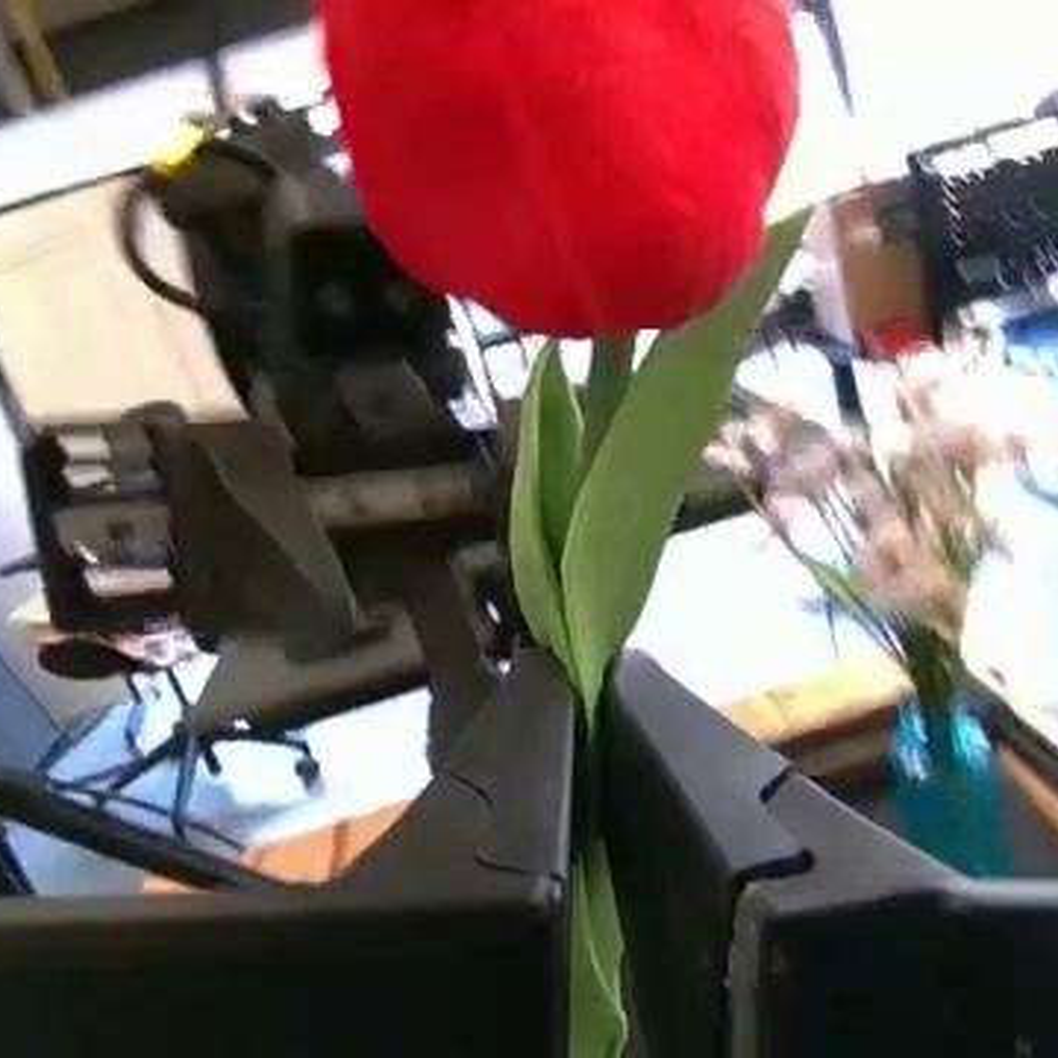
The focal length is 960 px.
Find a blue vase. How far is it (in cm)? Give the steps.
Pixel: (944, 768)
Opposite edges: (896, 795), (998, 780)
Size in pixels = √((998 − 896)² + (795 − 780)²) = 103 px
Physical size ≈ 5.5 cm
Distance = focal length × physical size ÷ size in pixels = 960 × 5.5 ÷ 103 = 51.3 cm
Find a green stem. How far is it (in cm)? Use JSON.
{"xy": [603, 401], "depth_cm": 10.3}
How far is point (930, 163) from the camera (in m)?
2.099
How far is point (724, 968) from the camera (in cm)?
6.4
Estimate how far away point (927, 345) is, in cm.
221.7
